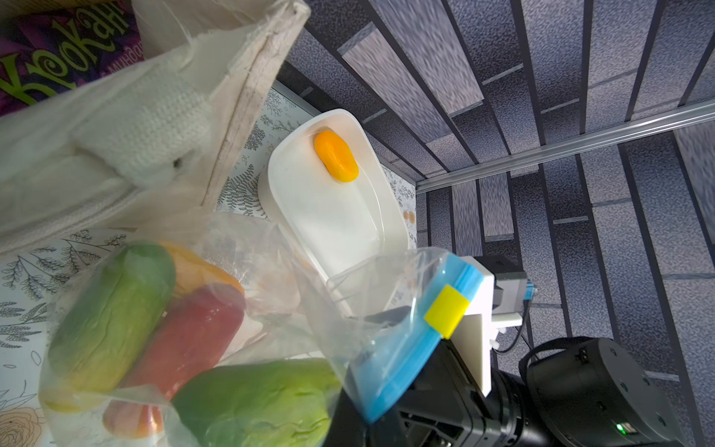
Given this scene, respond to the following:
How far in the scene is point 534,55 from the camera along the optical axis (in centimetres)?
45.5

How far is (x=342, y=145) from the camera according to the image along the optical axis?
511mm

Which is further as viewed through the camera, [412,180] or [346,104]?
[412,180]

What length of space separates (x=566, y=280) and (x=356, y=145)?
0.620 m

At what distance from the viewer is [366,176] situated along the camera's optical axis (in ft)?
1.898

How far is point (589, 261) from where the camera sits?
62.2cm

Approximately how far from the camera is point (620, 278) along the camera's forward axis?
58.1 centimetres

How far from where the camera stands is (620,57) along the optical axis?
457mm

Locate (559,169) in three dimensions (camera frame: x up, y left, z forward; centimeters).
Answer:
(13.7, -55.5, 70.1)

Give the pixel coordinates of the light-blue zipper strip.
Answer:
[402,371]

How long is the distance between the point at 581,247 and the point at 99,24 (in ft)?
2.981

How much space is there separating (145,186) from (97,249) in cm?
26.9

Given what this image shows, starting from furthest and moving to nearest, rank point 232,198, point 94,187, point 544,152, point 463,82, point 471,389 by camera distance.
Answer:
point 544,152
point 463,82
point 232,198
point 471,389
point 94,187

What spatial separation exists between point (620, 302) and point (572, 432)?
2.017ft

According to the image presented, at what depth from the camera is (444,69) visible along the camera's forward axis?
0.485 metres

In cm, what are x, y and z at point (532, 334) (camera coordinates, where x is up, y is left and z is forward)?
(-27.8, -45.3, 66.3)

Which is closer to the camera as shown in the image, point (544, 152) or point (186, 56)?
point (186, 56)

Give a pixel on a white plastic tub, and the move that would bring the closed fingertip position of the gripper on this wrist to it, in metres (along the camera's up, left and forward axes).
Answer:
(329, 224), offset (0.045, 0.067, 0.427)

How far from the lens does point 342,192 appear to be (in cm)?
56.6
